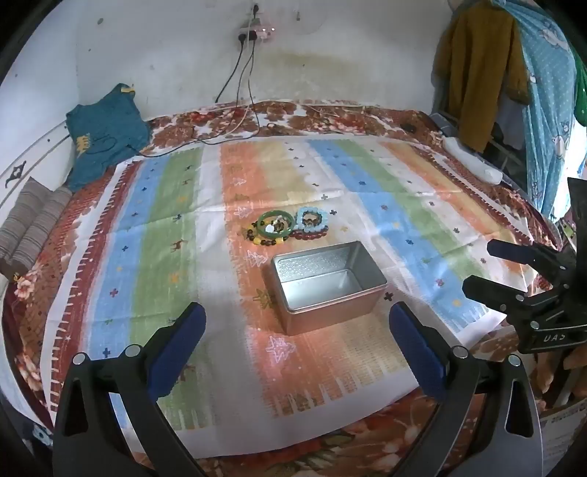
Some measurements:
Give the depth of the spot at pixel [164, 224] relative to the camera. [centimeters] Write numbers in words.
Forty-two centimetres

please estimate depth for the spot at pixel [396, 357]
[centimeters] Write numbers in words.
Twenty-six centimetres

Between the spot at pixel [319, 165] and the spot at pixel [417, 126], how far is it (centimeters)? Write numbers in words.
Eighty-two centimetres

